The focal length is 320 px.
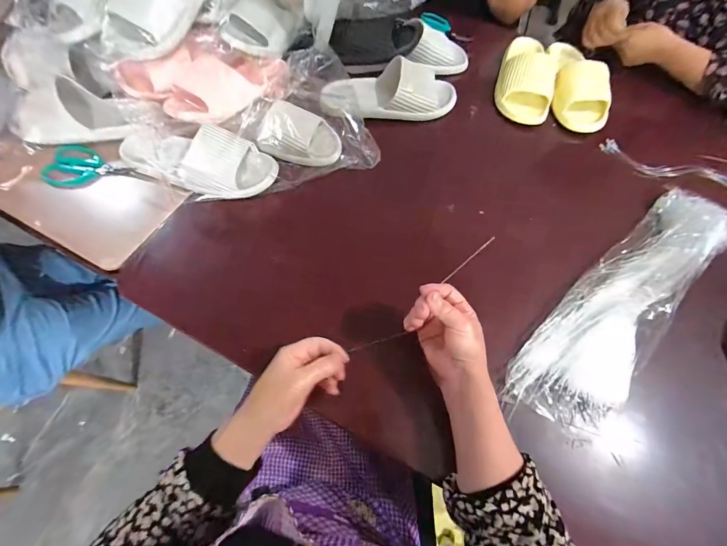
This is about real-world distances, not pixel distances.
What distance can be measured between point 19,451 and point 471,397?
146.2 cm

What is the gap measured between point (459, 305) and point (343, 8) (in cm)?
60.2

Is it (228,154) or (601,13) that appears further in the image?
(601,13)

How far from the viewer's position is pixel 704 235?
508 millimetres

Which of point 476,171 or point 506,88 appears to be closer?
point 476,171

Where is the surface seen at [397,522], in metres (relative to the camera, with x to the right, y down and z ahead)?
(0.053, 0.390, 0.503)

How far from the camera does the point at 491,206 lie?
0.565 meters

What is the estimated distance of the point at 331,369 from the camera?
36.6 cm

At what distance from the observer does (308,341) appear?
37.8 centimetres

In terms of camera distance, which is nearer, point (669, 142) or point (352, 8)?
point (352, 8)

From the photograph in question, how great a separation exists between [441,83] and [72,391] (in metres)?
1.461

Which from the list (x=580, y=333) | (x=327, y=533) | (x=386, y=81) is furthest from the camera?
(x=386, y=81)

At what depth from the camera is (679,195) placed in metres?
0.555

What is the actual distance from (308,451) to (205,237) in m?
0.413

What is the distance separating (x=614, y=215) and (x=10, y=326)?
1.195 m

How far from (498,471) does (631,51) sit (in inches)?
36.45

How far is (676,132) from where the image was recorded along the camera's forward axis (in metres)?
0.734

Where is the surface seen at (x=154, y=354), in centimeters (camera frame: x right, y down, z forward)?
(-75.5, 29.3, 116.1)

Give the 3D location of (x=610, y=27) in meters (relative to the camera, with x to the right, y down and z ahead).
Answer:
(0.536, -0.533, 0.696)

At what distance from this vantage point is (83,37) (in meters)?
0.514

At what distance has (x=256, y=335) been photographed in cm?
55.6

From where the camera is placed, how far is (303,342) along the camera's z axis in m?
0.375

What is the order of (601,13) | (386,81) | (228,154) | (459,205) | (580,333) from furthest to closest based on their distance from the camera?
(601,13) → (386,81) → (459,205) → (228,154) → (580,333)
